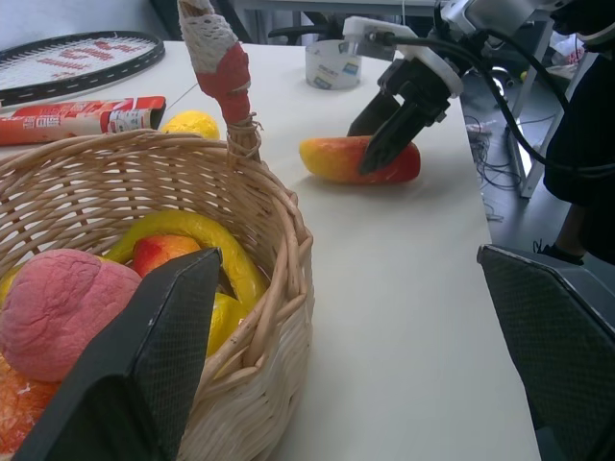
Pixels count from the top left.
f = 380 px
**Question:** What's the range from the camera to the point at x=478, y=232? Reply in plain English.
**Answer:** It's about 32.3 cm away.

**Question:** Check whether the point at x=60, y=93 lies at a greater depth than the point at x=210, y=424. Answer yes or no.
**Answer:** Yes.

**Question:** quick q: the point at x=128, y=81 under 120 cm from the cam? Answer yes or no.
**Answer:** Yes.

**Question:** closer one? the point at x=18, y=100 / the point at x=274, y=198
Reply in plain English.
**Answer:** Looks like the point at x=274, y=198.

**Question:** depth from camera for the point at x=201, y=312
Reply in plain English.
**Answer:** I'd estimate 8.7 cm.

**Question:** Using depth, how far is the point at x=128, y=81 from the point at x=201, y=312? Reply in plain English.
**Answer:** About 62.1 cm.

